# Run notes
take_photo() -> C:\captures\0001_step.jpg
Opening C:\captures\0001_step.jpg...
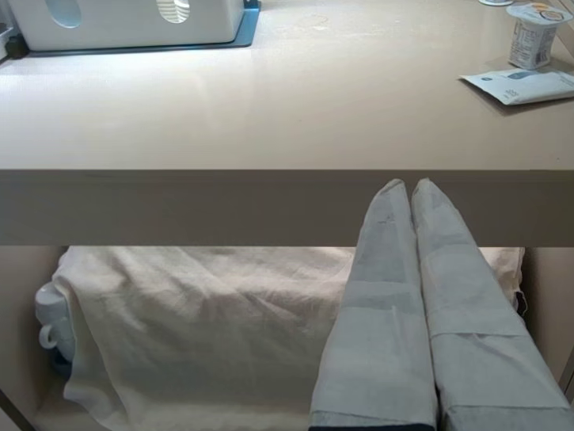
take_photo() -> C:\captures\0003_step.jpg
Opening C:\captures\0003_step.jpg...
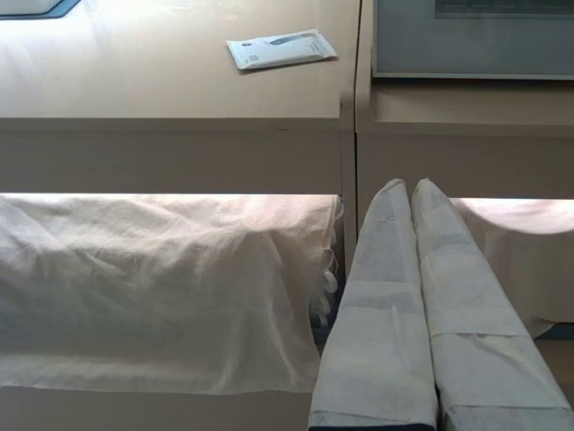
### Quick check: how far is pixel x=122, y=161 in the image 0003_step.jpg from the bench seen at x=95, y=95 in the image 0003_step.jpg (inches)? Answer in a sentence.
The direct distance between pixel x=122, y=161 in the image 0003_step.jpg and the bench seen at x=95, y=95 in the image 0003_step.jpg works out to 3.1 inches.

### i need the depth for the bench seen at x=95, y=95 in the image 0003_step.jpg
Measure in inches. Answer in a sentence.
The bench seen at x=95, y=95 in the image 0003_step.jpg appears at a camera distance of 23.8 inches.

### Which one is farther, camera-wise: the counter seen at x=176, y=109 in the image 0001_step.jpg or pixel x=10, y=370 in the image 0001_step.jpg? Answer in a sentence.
Comparing how far the counter seen at x=176, y=109 in the image 0001_step.jpg and pixel x=10, y=370 in the image 0001_step.jpg are from the camera, the farther is pixel x=10, y=370 in the image 0001_step.jpg.

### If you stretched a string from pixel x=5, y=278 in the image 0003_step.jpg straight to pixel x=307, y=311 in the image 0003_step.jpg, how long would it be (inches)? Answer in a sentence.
The distance from pixel x=5, y=278 in the image 0003_step.jpg to pixel x=307, y=311 in the image 0003_step.jpg is 19.8 inches.

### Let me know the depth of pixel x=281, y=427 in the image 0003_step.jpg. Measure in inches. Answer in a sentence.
The camera is separated from pixel x=281, y=427 in the image 0003_step.jpg by 37.6 inches.

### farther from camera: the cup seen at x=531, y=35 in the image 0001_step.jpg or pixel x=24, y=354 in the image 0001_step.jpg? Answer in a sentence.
Comparing how far the cup seen at x=531, y=35 in the image 0001_step.jpg and pixel x=24, y=354 in the image 0001_step.jpg are from the camera, the farther is pixel x=24, y=354 in the image 0001_step.jpg.

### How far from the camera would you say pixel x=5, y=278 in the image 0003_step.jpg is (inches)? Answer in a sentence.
The depth of pixel x=5, y=278 in the image 0003_step.jpg is 36.7 inches.

